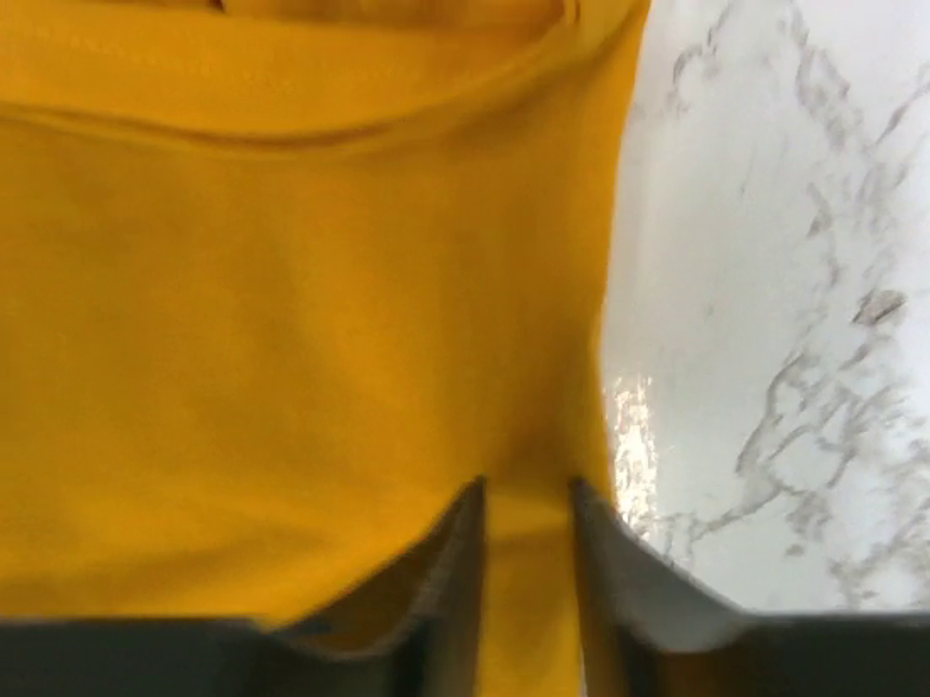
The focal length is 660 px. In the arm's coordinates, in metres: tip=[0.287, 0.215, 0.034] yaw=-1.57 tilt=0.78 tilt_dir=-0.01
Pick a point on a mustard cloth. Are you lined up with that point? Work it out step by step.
Mustard cloth: at (306, 232)
Where the gripper would land if lowered straight down: (528, 490)
Gap right in the picture ≈ -0.049 m
Gap up in the picture ≈ 0.060 m
Picture right, in the arm's axes = (cos(yaw), sin(yaw)) = (cos(-1.57), sin(-1.57)) = (0.001, -1.000)
Picture up, in the arm's axes = (-sin(yaw), cos(yaw)) = (1.000, 0.001)
Move = gap right × picture right + gap up × picture up = -0.049 × (0.001, -1.000) + 0.060 × (1.000, 0.001) = (0.060, 0.049) m
Target = tip + move = (0.287, 0.215) + (0.060, 0.049) = (0.347, 0.264) m
Distance to move = √(0.060² + 0.049²) = 0.077 m
Lined up (within 0.02 m)? 0.077 ≥ 0.02, so no
